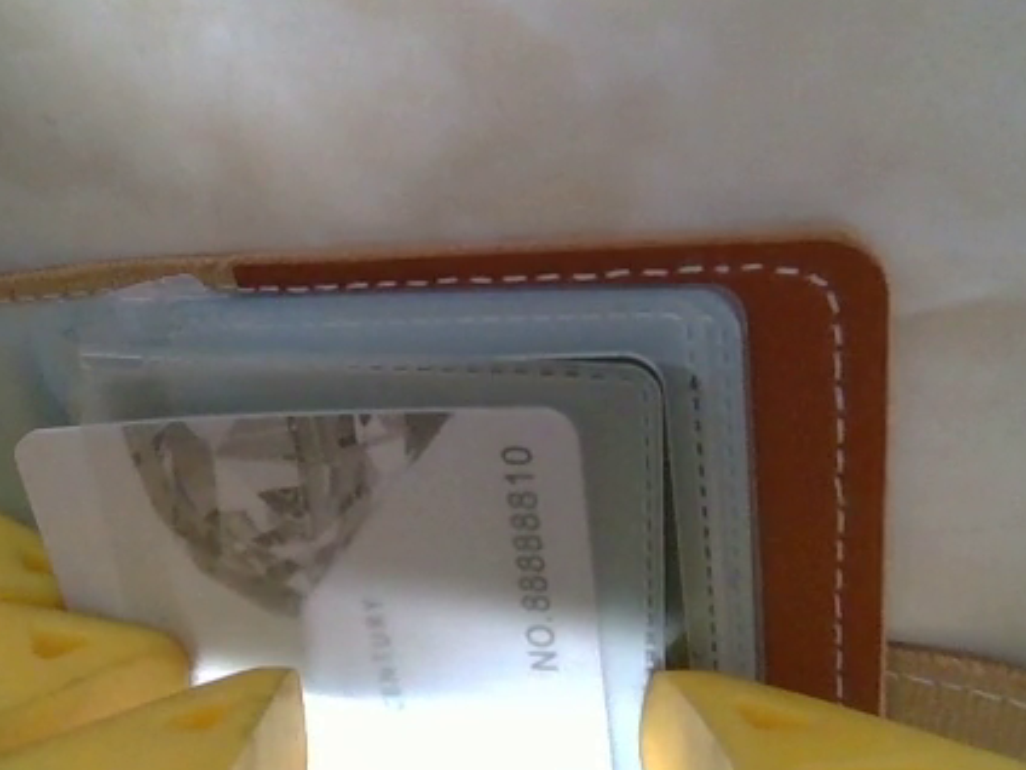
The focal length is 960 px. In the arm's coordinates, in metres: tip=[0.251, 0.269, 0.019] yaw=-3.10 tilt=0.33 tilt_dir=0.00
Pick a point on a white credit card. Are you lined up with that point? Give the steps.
White credit card: at (407, 584)
Spot straight below the gripper: (492, 696)
Gap right in the image ≈ -0.008 m
Gap up in the image ≈ 0.012 m
Image right, in the arm's axes = (cos(yaw), sin(yaw)) = (cos(-3.10), sin(-3.10)) = (-0.999, -0.042)
Image up, in the arm's axes = (-sin(yaw), cos(yaw)) = (0.042, -0.999)
Move = gap right * image right + gap up * image up = -0.008 * (-0.999, -0.042) + 0.012 * (0.042, -0.999) = (0.008, -0.012) m
Goal = tip + move = (0.251, 0.269) + (0.008, -0.012) = (0.259, 0.257) m
Length of the move = sqrt(0.008^2 + (-0.012)^2) = 0.014 m
Lined up (within 0.02 m)? 0.014 < 0.02, so yes
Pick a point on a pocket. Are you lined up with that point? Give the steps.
Pocket: at (686, 487)
Spot straight below the gripper: (492, 696)
Gap right in the image ≈ 0.016 m
Gap up in the image ≈ 0.025 m
Image right, in the arm's axes = (cos(yaw), sin(yaw)) = (cos(-3.10), sin(-3.10)) = (-0.999, -0.042)
Image up, in the arm's axes = (-sin(yaw), cos(yaw)) = (0.042, -0.999)
Move = gap right * image right + gap up * image up = 0.016 * (-0.999, -0.042) + 0.025 * (0.042, -0.999) = (-0.015, -0.026) m
Goal = tip + move = (0.251, 0.269) + (-0.015, -0.026) = (0.236, 0.243) m
Length of the move = sqrt((-0.015)^2 + (-0.026)^2) = 0.030 m
Lined up (within 0.02 m)? 0.030 >= 0.02, so no
